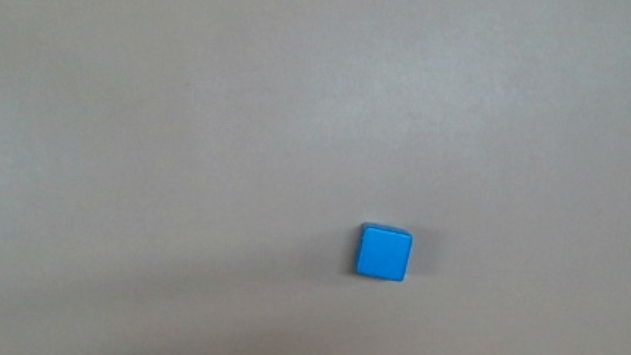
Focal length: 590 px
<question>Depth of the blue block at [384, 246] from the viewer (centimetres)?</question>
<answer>59.7 cm from the camera.</answer>
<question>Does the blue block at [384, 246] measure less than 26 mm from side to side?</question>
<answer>No.</answer>
